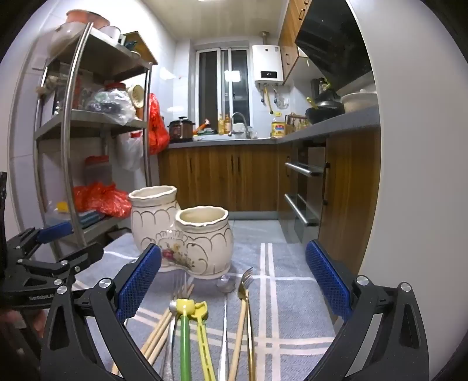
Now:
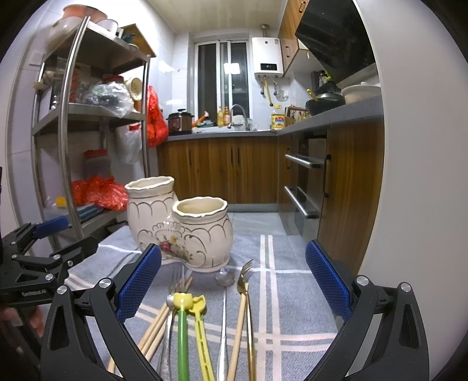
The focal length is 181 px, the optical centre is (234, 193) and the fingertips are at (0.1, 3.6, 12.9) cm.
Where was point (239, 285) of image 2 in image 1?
[240, 292]
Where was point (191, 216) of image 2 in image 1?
[193, 225]
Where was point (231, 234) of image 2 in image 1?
[231, 242]
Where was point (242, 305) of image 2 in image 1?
[242, 310]
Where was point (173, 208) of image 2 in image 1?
[176, 217]
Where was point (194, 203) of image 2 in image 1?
[196, 212]
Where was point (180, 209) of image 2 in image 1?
[182, 218]
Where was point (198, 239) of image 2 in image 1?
[200, 247]
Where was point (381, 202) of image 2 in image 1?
[378, 208]
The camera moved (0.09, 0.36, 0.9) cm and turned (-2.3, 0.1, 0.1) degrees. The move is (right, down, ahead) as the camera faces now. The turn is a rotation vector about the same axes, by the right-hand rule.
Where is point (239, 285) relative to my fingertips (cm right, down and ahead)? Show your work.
In image 1: (240, 292)
Lens distortion: too large to triangulate
Depth by eye ≈ 22.0 cm
Right of the camera ≈ 0.7 cm
Down from the camera ≈ 12.3 cm
From the fingertips = (right, down, depth) − fingertips = (0.7, 12.3, 22.0) − (0.1, 3.6, 12.9) = (0.6, 8.7, 9.1) cm
Between the fingers? no
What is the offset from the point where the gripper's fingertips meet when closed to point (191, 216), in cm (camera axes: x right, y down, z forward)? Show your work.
In image 1: (193, 225)
Lens distortion: small
Without the rotation = (193, 225) rotated by (2.3, -0.1, -0.1) degrees = (193, 218)
Parallax in x = 193 − 191 = 2 px, too small to triangulate
Depth by eye ≈ 22.4 cm
Right of the camera ≈ -5.5 cm
Down from the camera ≈ 2.9 cm
From the fingertips = (right, down, depth) − fingertips = (-5.5, 2.9, 22.4) − (0.1, 3.6, 12.9) = (-5.6, -0.7, 9.5) cm
Between the fingers? no
